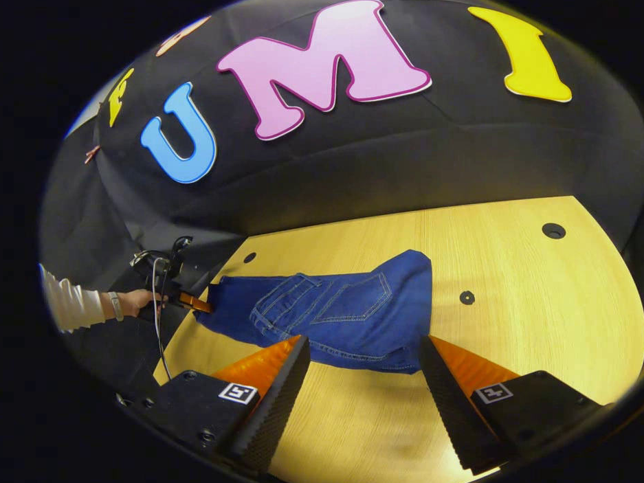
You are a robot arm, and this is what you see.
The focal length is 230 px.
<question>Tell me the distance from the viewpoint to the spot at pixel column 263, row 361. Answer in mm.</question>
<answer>Around 110 millimetres.</answer>
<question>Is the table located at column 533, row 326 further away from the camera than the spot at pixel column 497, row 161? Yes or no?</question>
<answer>No.</answer>
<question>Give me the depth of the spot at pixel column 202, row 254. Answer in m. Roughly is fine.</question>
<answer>The camera is 0.96 metres from the spot at pixel column 202, row 254.</answer>
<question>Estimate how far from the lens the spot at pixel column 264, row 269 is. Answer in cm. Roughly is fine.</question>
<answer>Around 62 centimetres.</answer>
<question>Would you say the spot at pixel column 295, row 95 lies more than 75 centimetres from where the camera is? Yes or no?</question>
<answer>No.</answer>
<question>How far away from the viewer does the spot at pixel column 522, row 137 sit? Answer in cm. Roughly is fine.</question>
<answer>It's roughly 24 centimetres from the lens.</answer>
